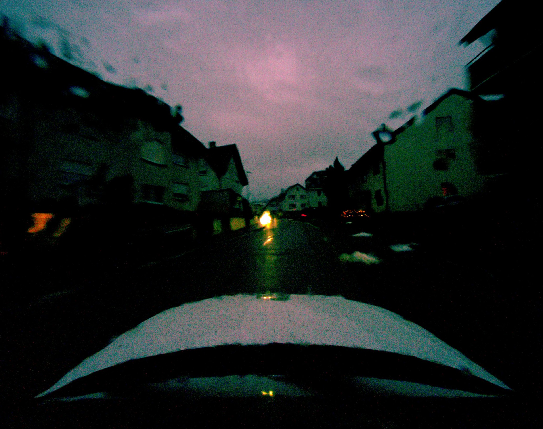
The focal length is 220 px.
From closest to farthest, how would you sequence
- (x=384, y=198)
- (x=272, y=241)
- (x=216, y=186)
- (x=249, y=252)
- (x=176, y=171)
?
(x=249, y=252), (x=272, y=241), (x=176, y=171), (x=384, y=198), (x=216, y=186)

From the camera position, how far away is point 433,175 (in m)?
17.9

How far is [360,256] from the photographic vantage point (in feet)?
21.3

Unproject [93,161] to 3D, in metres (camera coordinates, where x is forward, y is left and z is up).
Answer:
(11.85, 9.83, 2.91)

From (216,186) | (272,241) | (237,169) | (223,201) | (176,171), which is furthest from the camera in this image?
(237,169)

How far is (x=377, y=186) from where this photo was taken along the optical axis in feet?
66.0

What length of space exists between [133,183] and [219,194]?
37.9 feet

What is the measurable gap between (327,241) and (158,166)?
11.5m

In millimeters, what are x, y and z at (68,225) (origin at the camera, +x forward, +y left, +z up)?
(10662, 10046, -534)

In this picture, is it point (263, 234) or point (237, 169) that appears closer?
point (263, 234)

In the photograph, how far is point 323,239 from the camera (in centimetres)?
1215

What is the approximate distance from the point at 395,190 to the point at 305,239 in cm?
1064

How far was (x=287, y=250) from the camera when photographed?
9197mm

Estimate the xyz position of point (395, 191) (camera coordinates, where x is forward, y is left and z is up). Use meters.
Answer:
(18.02, -10.24, 1.84)

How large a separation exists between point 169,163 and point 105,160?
352 centimetres

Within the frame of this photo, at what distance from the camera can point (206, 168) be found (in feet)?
97.9

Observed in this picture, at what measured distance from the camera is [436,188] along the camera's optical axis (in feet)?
58.4

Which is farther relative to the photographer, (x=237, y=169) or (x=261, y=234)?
(x=237, y=169)

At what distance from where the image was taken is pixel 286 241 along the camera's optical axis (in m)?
12.2

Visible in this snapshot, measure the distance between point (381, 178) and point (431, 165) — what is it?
3.78 meters

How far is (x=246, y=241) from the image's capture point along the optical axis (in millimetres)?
12577

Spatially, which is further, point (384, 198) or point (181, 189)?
point (384, 198)

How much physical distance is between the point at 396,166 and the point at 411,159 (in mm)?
1310
